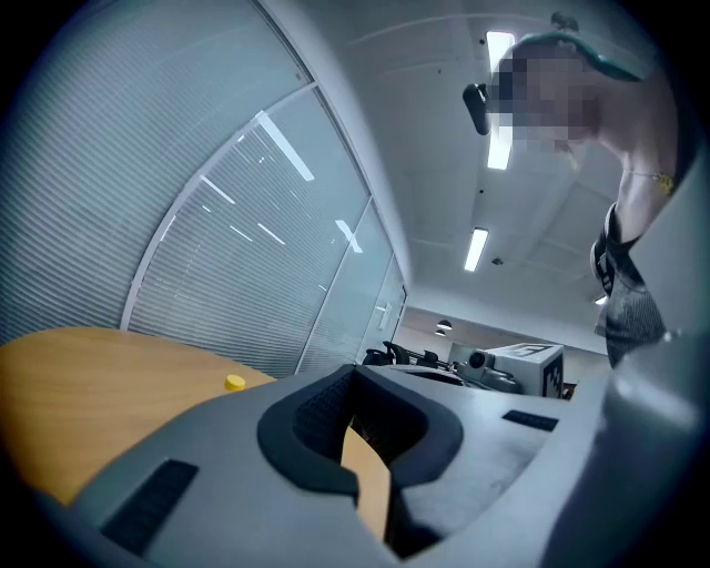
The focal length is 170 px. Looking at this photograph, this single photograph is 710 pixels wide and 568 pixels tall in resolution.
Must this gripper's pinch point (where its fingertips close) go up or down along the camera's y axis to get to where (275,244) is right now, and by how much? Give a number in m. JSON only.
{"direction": "up", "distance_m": 0.279}

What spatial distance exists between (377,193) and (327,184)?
75.5cm

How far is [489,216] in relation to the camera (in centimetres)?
236.9

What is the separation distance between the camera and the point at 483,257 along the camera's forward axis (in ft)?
10.667

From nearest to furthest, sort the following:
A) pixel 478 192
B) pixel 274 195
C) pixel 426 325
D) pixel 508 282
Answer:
pixel 274 195
pixel 478 192
pixel 508 282
pixel 426 325

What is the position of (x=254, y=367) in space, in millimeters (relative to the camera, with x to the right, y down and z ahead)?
(-617, 517, 892)

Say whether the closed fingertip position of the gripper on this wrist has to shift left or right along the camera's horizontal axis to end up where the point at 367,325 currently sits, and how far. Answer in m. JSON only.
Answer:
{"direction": "right", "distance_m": 0.179}

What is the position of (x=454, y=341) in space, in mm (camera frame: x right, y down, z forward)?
(3382, 1908, 5022)

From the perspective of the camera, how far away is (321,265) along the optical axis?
1239 mm

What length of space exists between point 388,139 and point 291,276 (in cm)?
198.6

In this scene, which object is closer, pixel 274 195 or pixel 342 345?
pixel 274 195

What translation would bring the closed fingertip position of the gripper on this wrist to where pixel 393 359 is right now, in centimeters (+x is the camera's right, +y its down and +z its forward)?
(19.1, 33.0, 68.9)

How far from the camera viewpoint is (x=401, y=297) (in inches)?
138.66

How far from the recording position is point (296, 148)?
31.47 inches

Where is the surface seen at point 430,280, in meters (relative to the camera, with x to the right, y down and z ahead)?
(1.950, -0.117, 4.031)

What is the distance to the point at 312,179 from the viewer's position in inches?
38.14

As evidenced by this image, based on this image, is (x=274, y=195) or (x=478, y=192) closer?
(x=274, y=195)

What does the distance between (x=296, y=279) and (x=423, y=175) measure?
239.4 cm

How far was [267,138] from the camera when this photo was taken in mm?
644

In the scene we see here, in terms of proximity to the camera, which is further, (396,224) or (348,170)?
(396,224)

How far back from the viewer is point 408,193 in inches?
98.75

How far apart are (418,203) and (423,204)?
8.0cm

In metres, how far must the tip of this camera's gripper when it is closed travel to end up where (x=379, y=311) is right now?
2.474

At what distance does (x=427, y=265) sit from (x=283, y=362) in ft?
12.968

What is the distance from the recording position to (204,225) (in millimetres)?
552

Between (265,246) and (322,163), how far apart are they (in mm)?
697

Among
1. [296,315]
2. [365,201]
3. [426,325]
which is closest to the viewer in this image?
[296,315]
